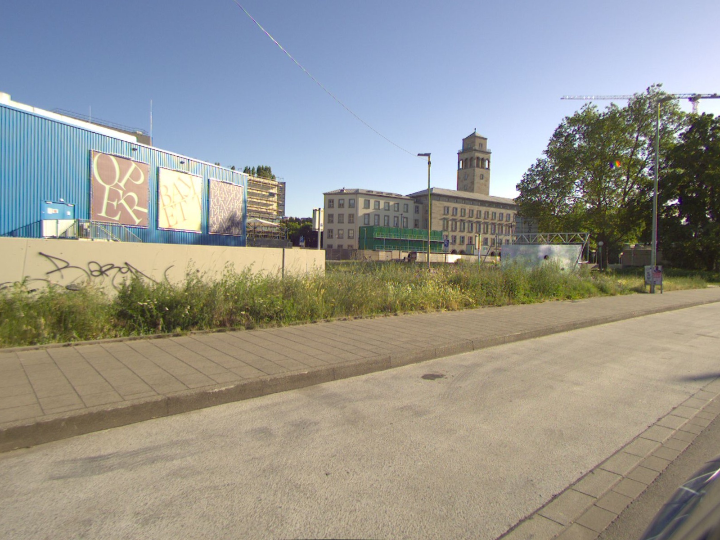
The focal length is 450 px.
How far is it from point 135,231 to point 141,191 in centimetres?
281

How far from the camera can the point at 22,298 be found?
6.17 meters

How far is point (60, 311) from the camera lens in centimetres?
625

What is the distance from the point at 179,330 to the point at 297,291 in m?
2.79

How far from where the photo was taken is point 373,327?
788 cm

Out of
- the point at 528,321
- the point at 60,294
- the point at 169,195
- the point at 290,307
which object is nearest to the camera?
the point at 60,294

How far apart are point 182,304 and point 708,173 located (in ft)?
169

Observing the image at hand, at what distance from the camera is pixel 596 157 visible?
183 ft

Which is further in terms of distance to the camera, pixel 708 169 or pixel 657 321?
pixel 708 169

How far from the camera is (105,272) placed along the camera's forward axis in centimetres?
772

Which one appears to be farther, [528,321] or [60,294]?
[528,321]

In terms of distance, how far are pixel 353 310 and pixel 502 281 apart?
6227 mm

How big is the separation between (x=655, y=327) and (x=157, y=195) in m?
30.7

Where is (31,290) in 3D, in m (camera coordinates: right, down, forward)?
(-5.18, 0.31, 6.75)

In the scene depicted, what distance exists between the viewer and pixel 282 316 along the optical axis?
7.91 m

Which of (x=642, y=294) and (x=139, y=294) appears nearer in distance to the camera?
(x=139, y=294)

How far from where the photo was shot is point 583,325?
10309 mm

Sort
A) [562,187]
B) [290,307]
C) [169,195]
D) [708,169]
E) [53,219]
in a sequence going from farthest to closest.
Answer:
[562,187]
[708,169]
[169,195]
[53,219]
[290,307]

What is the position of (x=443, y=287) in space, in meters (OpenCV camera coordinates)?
(2.20, 0.44, 11.93)

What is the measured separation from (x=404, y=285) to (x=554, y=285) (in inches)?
280

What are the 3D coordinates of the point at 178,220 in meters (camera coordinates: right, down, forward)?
(-13.95, -3.66, 33.44)

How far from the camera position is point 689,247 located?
5156 centimetres

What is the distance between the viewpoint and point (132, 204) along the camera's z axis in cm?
2954
